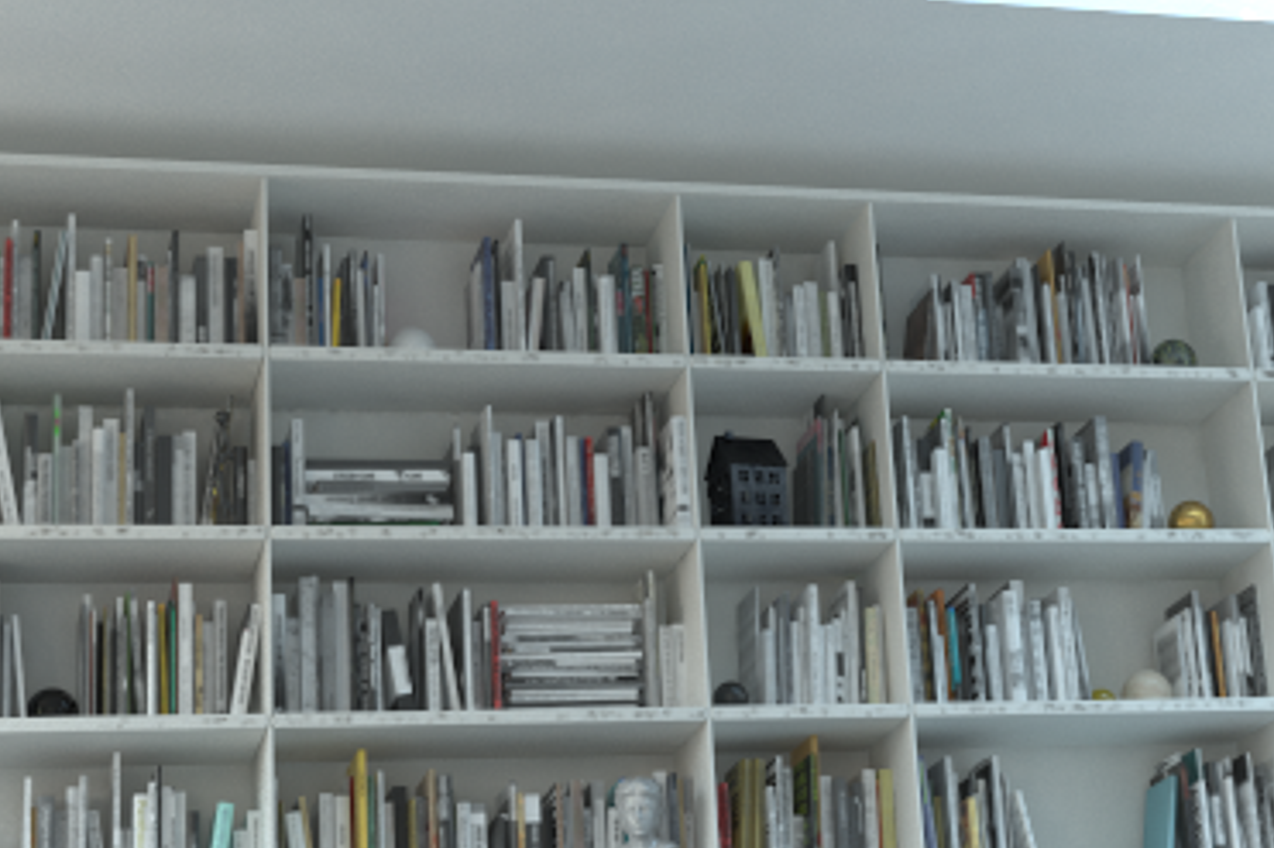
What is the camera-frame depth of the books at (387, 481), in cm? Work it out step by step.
Edge pixels: (303, 479), (451, 479)
Actual span across the view ≈ 29.7 cm
Apparent span = 451 - 303 = 148 px
Focal length ≈ 3050 px
Depth = focal length · actual span / apparent span = 3050 · 29.7 / 148 = 612.1 cm
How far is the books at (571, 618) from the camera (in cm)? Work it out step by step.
Edge pixels: (501, 622), (641, 618)
Actual span across the view ≈ 28.4 cm
Apparent span = √((641 - 501)² + (622 - 618)²) = 140 px
Depth = focal length · actual span / apparent span = 3050 · 28.4 / 140 = 618.7 cm
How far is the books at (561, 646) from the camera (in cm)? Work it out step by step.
Edge pixels: (502, 643), (637, 648)
Actual span across the view ≈ 27.4 cm
Apparent span = √((637 - 502)² + (648 - 643)²) = 135 px
Depth = focal length · actual span / apparent span = 3050 · 27.4 / 135 = 619.0 cm
